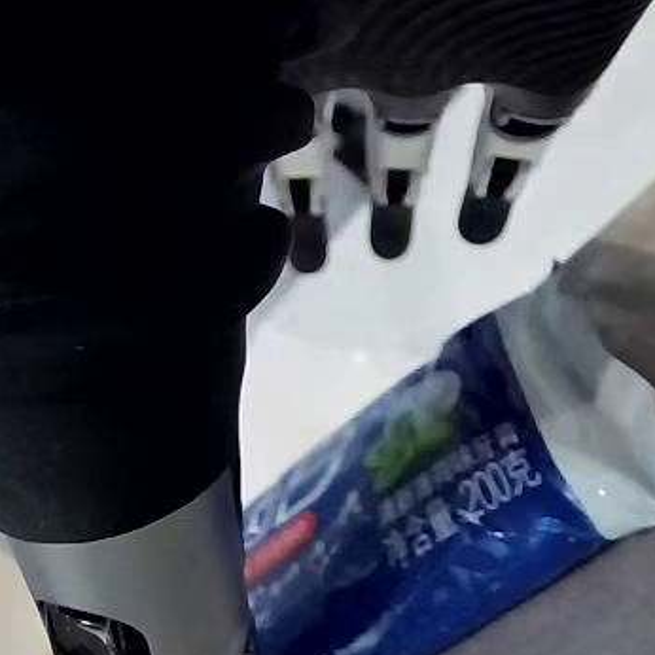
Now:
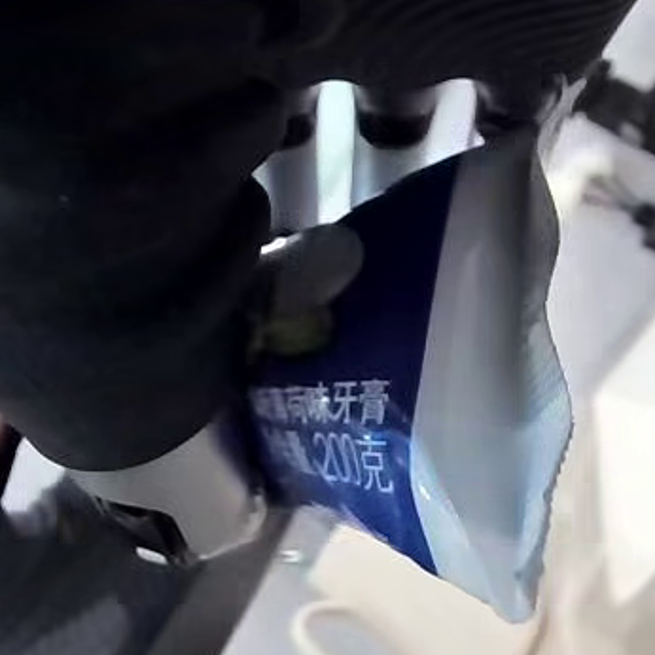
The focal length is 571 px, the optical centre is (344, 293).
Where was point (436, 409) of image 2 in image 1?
moved
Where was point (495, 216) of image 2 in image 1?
moved
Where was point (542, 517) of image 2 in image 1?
moved
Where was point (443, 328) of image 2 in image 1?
moved
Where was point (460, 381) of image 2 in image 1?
moved
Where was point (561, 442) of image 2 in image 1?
moved
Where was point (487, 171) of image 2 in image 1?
moved
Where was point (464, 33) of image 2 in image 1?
on the gripper
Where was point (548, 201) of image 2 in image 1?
moved
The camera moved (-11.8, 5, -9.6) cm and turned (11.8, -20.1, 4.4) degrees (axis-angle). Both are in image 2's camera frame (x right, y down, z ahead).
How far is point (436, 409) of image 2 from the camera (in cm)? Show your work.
In image 1: it moved, so can't triangulate
Depth by eye ≈ 7.4 cm
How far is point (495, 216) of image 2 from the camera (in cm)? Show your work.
In image 1: it moved, so can't triangulate
Depth by eye ≈ 7.5 cm
